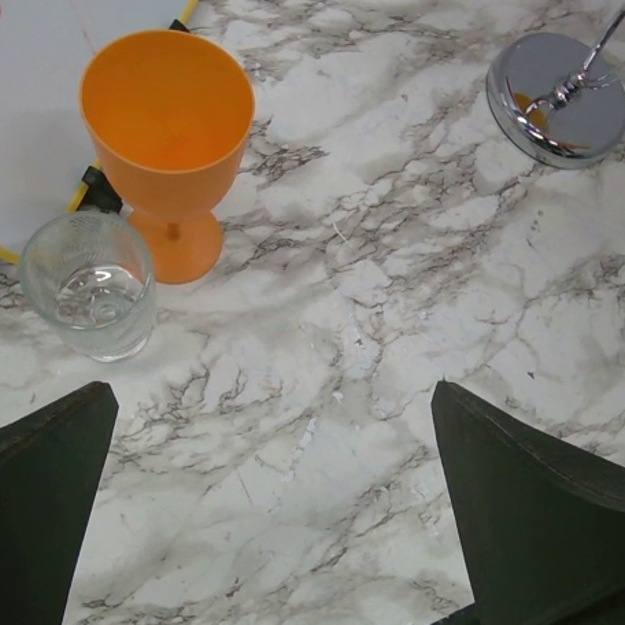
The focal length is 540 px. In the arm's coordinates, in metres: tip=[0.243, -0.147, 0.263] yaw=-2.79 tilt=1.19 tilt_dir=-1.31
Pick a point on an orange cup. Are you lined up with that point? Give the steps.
Orange cup: at (167, 141)
Spot straight below the gripper: (215, 458)
Error right in the picture ≈ -0.044 m
Error up in the picture ≈ 0.183 m
Picture right, in the arm's axes = (cos(yaw), sin(yaw)) = (cos(-2.79), sin(-2.79)) = (-0.939, -0.344)
Picture up, in the arm's axes = (-sin(yaw), cos(yaw)) = (0.344, -0.939)
Move = error right × picture right + error up × picture up = -0.044 × (-0.939, -0.344) + 0.183 × (0.344, -0.939) = (0.104, -0.157) m
Goal = tip + move = (0.243, -0.147) + (0.104, -0.157) = (0.347, -0.304) m
Distance to move = √(0.104² + (-0.157)²) = 0.188 m
Lined up (within 0.02 m)? 0.188 ≥ 0.02, so no
